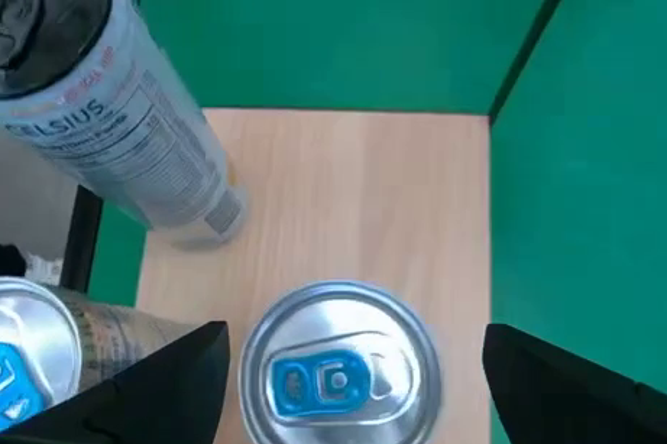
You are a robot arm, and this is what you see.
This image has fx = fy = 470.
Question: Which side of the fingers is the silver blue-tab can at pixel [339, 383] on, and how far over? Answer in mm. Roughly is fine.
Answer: left by 4 millimetres

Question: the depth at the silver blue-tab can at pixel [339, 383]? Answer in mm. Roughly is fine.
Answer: 119 millimetres

